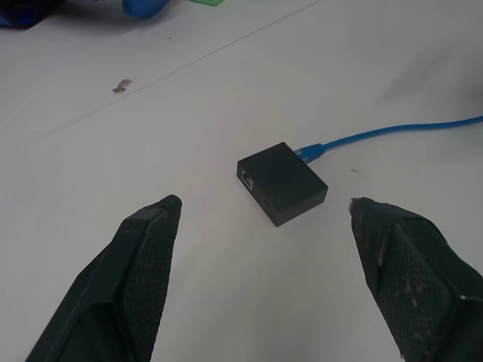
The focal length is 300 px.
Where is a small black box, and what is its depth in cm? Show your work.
Location: (282, 184)
Edges: (260, 152), (305, 211)
Size in the image = √((305 − 260)² + (211 − 152)²) = 74 px
Physical size ≈ 5.6 cm
Distance = focal length × physical size / size in the image = 300 × 5.6 / 74 = 22.7 cm
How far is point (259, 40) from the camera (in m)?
0.39
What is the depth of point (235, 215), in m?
0.22
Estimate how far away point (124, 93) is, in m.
0.32
